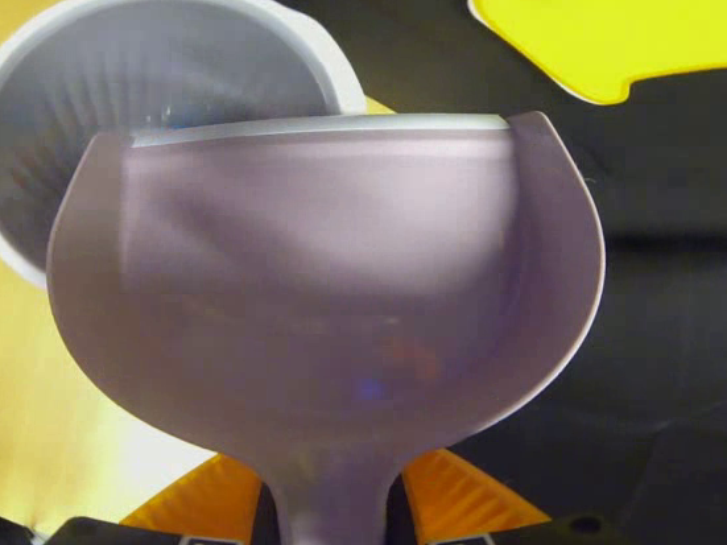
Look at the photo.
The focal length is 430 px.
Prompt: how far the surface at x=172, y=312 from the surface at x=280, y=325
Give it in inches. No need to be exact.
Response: around 2 inches

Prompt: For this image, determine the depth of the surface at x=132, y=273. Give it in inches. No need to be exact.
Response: around 6 inches

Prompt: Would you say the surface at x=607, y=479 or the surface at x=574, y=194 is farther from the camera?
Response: the surface at x=607, y=479

